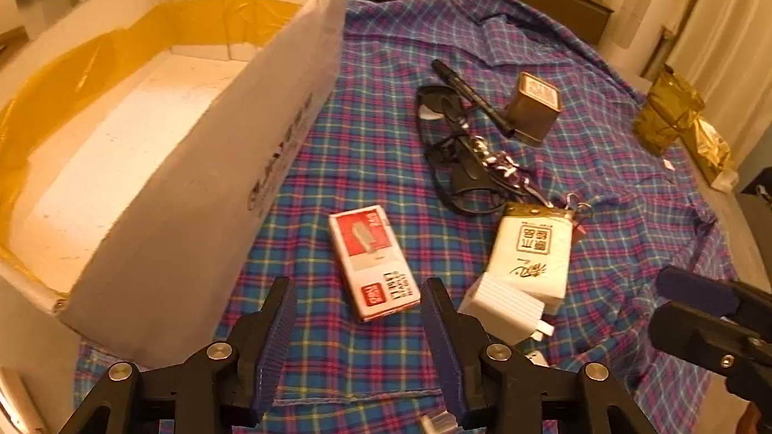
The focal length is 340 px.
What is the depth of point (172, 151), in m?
0.100
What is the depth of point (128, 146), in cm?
26.0
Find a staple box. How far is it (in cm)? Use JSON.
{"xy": [373, 264], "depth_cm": 20.1}
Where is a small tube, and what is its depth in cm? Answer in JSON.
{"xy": [438, 427], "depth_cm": 15.4}
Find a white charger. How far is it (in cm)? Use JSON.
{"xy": [498, 306], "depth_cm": 16.8}
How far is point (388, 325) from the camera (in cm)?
19.5
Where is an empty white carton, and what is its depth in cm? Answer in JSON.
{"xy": [205, 139], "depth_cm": 11.7}
